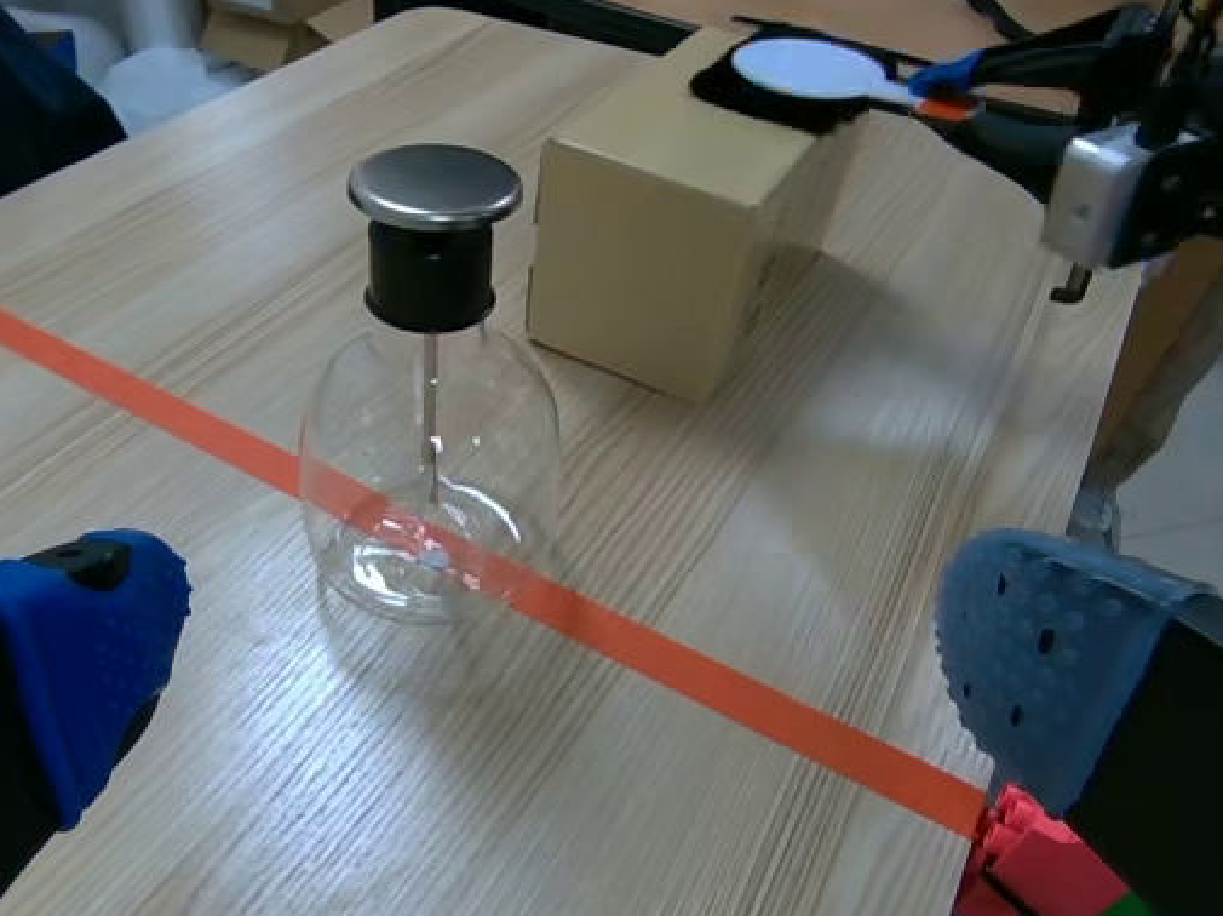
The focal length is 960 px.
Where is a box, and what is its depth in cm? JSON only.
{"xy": [684, 212], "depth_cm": 38.9}
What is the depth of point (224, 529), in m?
0.381
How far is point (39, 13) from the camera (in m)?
2.242
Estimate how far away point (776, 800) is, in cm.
30.6
